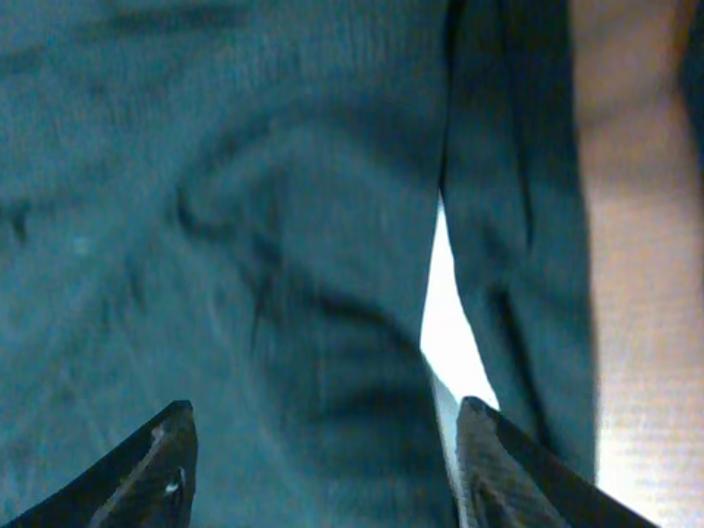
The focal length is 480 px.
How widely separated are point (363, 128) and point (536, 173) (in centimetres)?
6.1

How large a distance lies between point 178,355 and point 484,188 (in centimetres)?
15.2

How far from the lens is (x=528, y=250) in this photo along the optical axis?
6.43 inches

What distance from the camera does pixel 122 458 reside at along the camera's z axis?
67 millimetres

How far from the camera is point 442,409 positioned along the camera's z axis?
0.612 feet

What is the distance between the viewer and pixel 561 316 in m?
0.165

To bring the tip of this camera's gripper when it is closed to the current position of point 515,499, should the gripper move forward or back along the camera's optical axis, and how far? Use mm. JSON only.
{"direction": "back", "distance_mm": 26}

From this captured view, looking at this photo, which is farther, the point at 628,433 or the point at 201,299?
the point at 201,299

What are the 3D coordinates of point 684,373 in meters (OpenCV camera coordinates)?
(0.105, 0.035, 0.157)

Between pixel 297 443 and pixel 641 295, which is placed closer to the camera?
pixel 641 295

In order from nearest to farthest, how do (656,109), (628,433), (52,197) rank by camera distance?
(656,109)
(628,433)
(52,197)

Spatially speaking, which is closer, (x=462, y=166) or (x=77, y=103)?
(x=462, y=166)

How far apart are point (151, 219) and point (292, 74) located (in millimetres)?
90

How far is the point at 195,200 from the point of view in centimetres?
19.9

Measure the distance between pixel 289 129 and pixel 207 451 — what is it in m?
0.149

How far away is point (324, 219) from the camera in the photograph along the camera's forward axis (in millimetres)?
182

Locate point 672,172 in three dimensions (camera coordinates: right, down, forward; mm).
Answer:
(95, -27, 147)

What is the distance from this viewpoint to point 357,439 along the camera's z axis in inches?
7.56

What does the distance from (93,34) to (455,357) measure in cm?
20.2

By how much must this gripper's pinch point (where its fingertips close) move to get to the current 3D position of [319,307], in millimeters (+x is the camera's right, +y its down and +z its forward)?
(-7, -17, 97)

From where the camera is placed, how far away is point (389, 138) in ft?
0.558

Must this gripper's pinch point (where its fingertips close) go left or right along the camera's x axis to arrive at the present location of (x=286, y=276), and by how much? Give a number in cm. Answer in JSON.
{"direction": "left", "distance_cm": 2.1}

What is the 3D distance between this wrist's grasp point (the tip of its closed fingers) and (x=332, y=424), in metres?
0.103

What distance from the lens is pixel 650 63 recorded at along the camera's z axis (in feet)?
0.469

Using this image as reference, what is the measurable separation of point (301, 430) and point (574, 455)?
10.2 centimetres

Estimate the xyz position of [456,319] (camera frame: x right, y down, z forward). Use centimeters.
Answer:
(3.8, 2.0, 17.6)

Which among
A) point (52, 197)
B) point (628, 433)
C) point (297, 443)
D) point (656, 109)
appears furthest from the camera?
point (52, 197)
